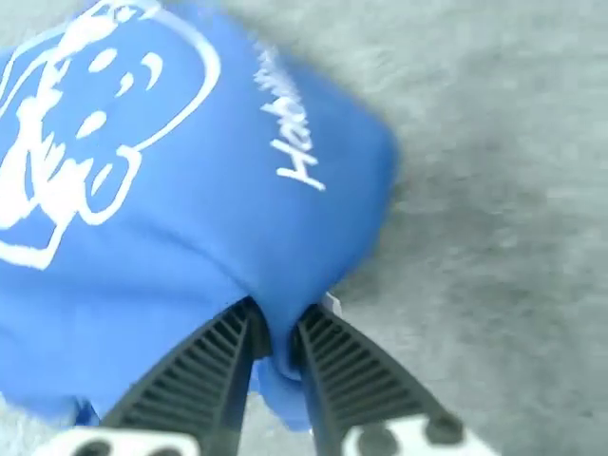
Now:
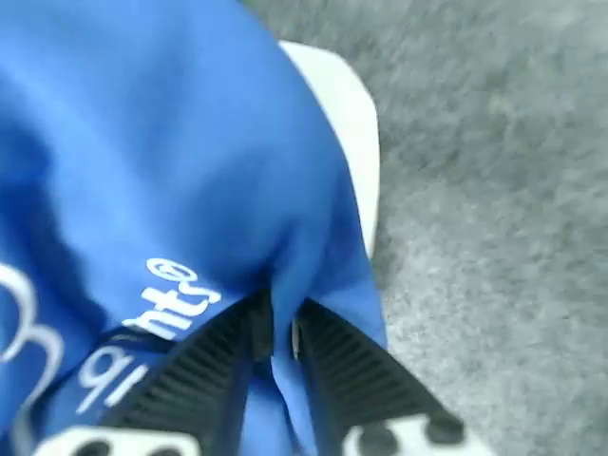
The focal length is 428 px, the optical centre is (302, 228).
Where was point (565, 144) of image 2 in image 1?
[441, 230]
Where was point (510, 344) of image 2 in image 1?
[427, 378]
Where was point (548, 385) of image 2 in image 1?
[462, 416]
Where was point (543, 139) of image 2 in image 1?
[426, 226]
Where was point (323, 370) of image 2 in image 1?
on the gripper
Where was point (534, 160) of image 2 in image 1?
[422, 240]
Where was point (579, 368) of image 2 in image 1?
[485, 400]
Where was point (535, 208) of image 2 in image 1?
[428, 272]
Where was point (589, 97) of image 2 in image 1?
[452, 200]
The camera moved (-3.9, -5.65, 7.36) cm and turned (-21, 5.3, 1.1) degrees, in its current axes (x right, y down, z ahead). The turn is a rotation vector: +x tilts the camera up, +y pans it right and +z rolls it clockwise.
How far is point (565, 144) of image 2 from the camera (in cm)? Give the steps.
Match in image 1: (441, 230)
Lens distortion: small
Corrected for the turn = (441, 230) rotated by (21, -5.3, -1.1) degrees = (404, 66)
Shift in x = 404 - 565 = -161 px
Pixels from centre = 404 - 302 = 102 px
Depth = (focal length × move right - pixels from centre × move ahead) / shift = (428 × (-3.9) - 102 × 7.36) / (-161) = (-1669.2 - 750.72) / (-161) = -2419.92 / (-161) = 15.0 cm
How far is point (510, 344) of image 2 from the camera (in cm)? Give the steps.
Match in image 1: (427, 378)
Lens distortion: small
Corrected for the turn = (427, 378) rotated by (21, -5.3, -1.1) degrees = (380, 212)
Shift in y = 212 - 344 = -132 px
Pixels from centre = 212 - 228 = -16 px
Depth = (focal length × move down - pixels from centre × move ahead) / shift = (428 × (-5.65) - (-16) × 7.36) / (-132) = (-2418.2 - (-117.76)) / (-132) = -2300.44 / (-132) = 17.4 cm
